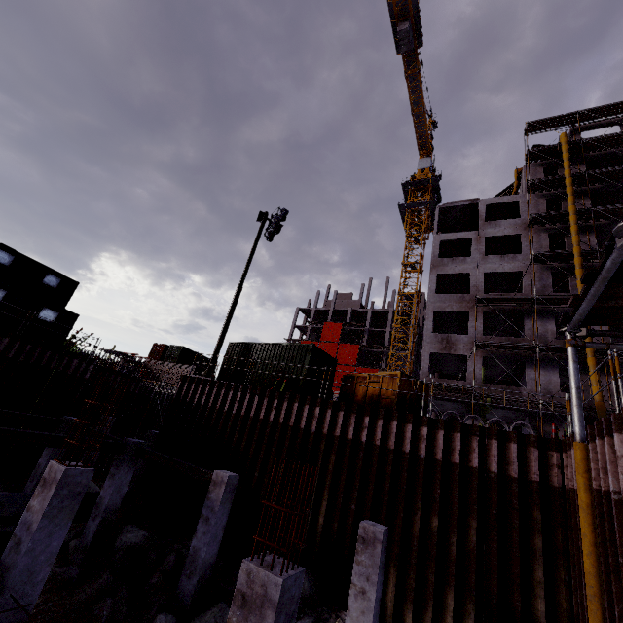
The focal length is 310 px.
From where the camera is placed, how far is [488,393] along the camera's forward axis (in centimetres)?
2388

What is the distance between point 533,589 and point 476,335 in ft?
67.7

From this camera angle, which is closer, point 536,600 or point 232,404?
point 536,600

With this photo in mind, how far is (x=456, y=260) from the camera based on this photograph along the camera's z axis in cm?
2991

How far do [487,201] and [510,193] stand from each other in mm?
6329

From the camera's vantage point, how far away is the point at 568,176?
26328 millimetres

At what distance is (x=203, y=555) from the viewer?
9.16 meters

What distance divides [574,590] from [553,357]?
19.9m

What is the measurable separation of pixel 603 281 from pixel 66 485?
8558mm

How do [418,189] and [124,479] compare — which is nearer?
[124,479]

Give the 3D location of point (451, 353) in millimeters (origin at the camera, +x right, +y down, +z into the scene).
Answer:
(11793, 3575, 26297)

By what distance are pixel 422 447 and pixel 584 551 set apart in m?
8.48

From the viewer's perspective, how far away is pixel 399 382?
12.3 m

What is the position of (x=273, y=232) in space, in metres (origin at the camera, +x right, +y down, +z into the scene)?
(-2.58, -5.32, 20.88)

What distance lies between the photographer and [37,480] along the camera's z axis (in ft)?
45.0

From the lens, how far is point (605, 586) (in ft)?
18.5

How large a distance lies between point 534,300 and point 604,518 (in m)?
22.8

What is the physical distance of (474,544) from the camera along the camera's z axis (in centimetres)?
860

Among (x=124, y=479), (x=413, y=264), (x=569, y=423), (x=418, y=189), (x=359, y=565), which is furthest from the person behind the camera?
(x=418, y=189)

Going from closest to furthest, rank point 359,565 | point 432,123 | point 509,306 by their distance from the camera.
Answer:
point 359,565 < point 509,306 < point 432,123

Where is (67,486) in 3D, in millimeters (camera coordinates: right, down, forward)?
(-4724, 3385, 6035)

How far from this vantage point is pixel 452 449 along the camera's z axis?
991cm

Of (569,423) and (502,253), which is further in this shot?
(502,253)
